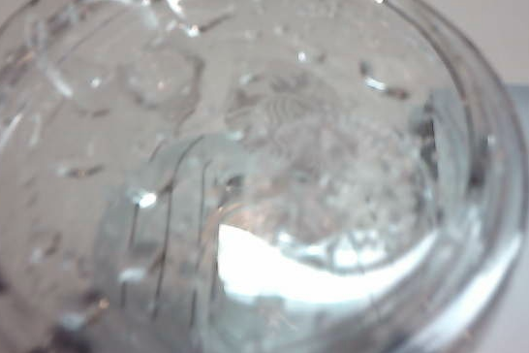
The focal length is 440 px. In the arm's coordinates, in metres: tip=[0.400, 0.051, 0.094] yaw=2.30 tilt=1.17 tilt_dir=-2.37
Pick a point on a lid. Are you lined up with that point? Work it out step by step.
Lid: pixel (245, 164)
Going straight down, the gripper lands: below the picture
Offset right in the picture ≈ -0.008 m
Offset up in the picture ≈ 0.087 m
Picture right, in the arm's axes = (cos(yaw), sin(yaw)) = (cos(2.30), sin(2.30)) = (-0.666, 0.746)
Picture up, in the arm's axes = (-sin(yaw), cos(yaw)) = (-0.746, -0.666)
Move = offset right · picture right + offset up · picture up = -0.008 · (-0.666, 0.746) + 0.087 · (-0.746, -0.666) = (-0.060, -0.064) m
Target = tip + move = (0.400, 0.051) + (-0.060, -0.064) = (0.340, -0.013) m
Distance to move = √((-0.060)² + (-0.064)²) = 0.088 m
Lined up (within 0.02 m)? 0.088 ≥ 0.02, so no
